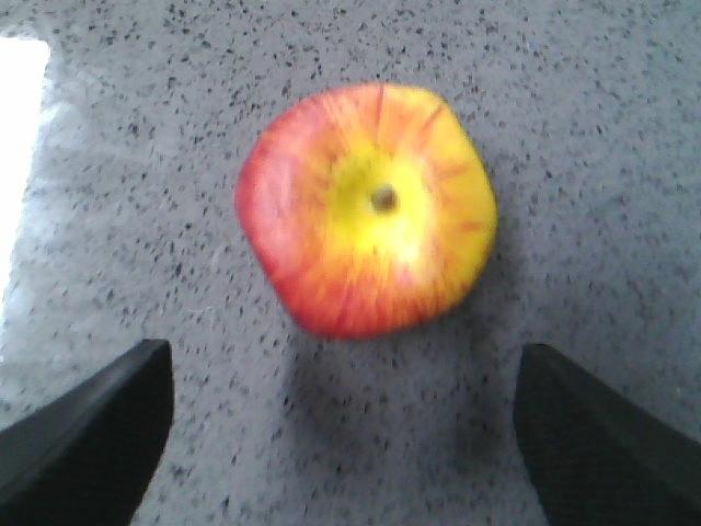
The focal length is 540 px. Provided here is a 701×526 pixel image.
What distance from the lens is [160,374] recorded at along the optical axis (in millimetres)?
114

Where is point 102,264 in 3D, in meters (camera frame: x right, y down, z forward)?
(-0.085, 0.006, 0.187)

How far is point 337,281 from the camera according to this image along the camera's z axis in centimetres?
13.5

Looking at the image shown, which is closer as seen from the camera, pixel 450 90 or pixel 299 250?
pixel 299 250

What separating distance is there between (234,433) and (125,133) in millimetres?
112

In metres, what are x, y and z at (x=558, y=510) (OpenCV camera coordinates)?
(0.037, 0.047, 0.097)

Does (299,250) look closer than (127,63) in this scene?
Yes

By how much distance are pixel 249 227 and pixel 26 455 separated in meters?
0.073

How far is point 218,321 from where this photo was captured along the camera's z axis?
0.622 ft

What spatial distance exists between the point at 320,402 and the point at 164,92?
0.123 meters

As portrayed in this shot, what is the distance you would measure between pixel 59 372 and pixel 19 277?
0.034 metres

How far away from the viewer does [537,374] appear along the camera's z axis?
10.8 cm

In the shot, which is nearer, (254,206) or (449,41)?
(254,206)

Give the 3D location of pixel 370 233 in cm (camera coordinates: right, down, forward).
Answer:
(0.5, -0.3, 13.7)

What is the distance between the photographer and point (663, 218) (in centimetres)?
21.5

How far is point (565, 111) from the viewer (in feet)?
0.697

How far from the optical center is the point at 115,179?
189mm

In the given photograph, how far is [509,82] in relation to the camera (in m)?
0.210

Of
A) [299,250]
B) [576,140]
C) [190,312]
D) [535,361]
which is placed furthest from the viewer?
[576,140]

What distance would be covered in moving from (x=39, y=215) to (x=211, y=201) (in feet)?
0.186

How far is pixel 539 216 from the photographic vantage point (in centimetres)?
20.8

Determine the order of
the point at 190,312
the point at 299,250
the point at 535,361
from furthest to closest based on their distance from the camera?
the point at 190,312 > the point at 299,250 > the point at 535,361

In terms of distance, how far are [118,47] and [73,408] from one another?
0.480 ft
